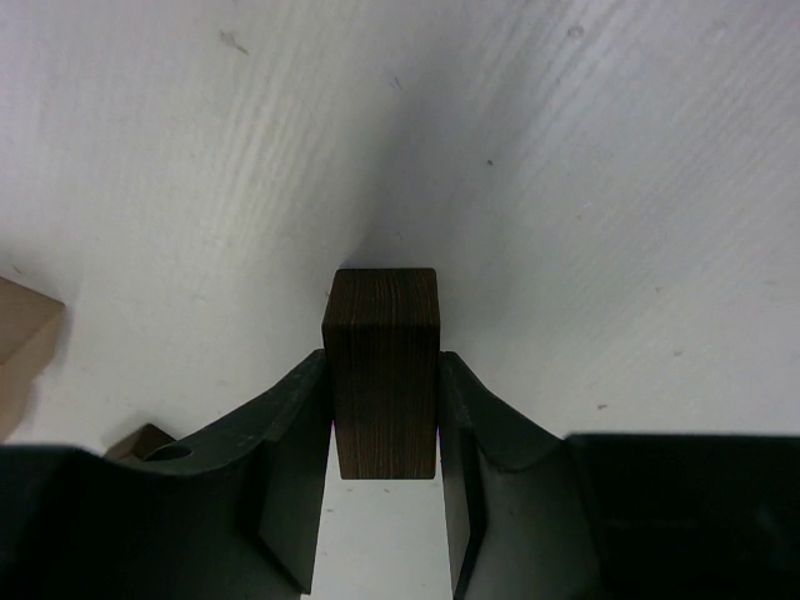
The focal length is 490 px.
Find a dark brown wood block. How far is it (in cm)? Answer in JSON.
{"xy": [381, 375], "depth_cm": 12.8}
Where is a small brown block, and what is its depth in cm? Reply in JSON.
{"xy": [140, 440], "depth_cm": 18.1}
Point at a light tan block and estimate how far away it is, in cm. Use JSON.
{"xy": [23, 340], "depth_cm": 14.2}
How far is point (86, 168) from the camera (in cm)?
13.1
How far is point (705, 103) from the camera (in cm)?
11.9
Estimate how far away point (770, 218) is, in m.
0.134
